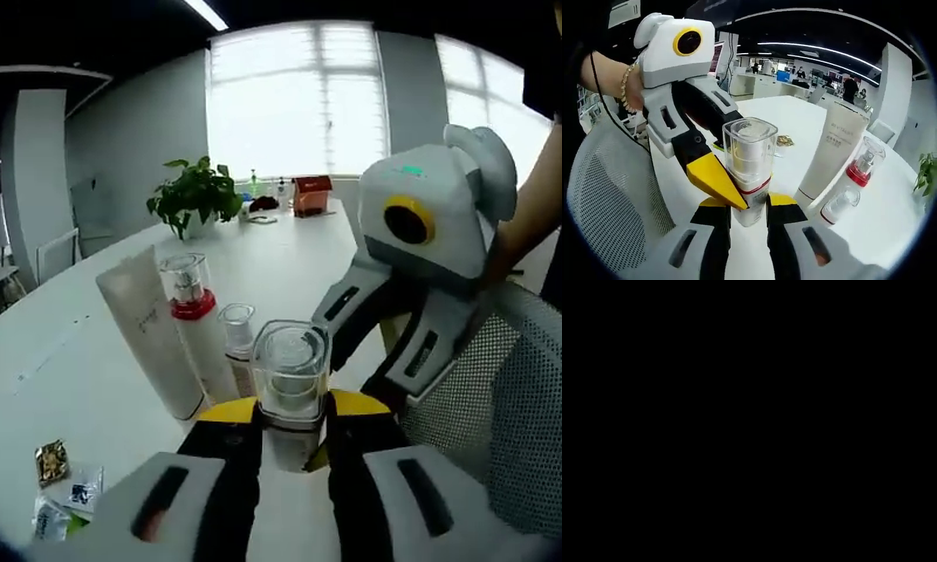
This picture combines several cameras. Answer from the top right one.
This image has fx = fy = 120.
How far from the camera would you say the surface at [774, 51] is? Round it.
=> 183in
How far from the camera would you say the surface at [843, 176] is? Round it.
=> 5in
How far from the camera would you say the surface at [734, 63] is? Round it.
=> 141in
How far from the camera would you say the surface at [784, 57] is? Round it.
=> 194in
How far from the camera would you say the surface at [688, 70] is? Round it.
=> 4in
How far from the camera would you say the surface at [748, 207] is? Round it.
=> 3in
